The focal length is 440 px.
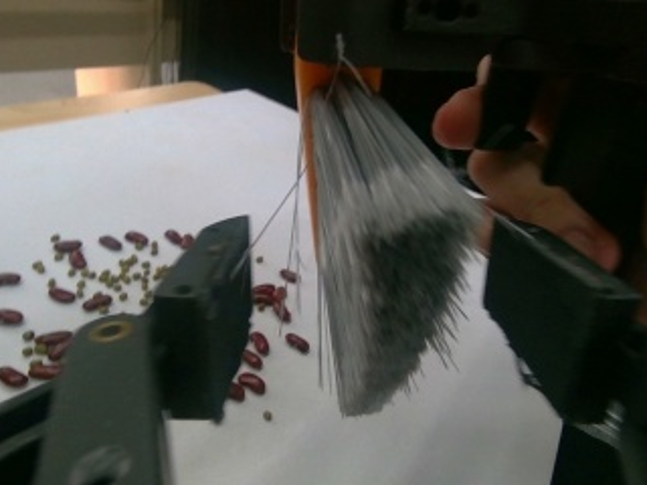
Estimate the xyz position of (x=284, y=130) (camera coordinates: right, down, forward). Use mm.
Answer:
(-48, -137, 534)

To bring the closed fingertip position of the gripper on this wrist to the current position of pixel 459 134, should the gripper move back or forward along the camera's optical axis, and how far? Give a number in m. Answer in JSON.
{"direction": "forward", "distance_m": 0.028}

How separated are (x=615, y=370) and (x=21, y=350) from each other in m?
0.25

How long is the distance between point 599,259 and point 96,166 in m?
0.38

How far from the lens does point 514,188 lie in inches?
5.76

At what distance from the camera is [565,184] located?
4.97 inches

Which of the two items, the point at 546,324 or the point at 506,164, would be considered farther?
the point at 506,164

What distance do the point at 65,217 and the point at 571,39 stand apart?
32.5cm

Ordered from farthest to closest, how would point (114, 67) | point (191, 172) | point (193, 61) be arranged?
point (114, 67) > point (193, 61) > point (191, 172)

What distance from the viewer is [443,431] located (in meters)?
0.23

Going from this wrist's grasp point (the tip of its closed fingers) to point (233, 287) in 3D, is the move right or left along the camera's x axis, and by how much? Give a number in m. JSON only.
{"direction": "left", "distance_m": 0.028}

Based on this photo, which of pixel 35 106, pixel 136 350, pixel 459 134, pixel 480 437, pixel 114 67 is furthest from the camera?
pixel 114 67

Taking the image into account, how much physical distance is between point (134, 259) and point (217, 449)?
0.471ft

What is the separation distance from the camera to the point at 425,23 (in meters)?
0.08

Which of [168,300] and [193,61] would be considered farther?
[193,61]

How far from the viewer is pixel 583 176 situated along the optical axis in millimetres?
123

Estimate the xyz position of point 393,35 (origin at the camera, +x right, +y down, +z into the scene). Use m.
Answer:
(0.013, -0.040, 0.084)

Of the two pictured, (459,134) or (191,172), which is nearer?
(459,134)

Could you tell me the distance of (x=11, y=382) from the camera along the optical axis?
0.20 meters

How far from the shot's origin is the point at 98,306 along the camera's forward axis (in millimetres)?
250

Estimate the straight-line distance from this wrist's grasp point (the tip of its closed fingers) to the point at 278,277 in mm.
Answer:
200

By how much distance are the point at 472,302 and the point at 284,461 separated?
0.19m

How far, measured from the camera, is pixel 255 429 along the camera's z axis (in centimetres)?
21.0

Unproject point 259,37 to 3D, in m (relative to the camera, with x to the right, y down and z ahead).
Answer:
(-0.171, -0.549, 1.166)

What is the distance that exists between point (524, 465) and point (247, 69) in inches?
48.38

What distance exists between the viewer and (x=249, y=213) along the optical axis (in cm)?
36.8

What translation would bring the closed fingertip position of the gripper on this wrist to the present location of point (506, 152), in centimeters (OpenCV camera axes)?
(5.1, -3.7, 3.4)
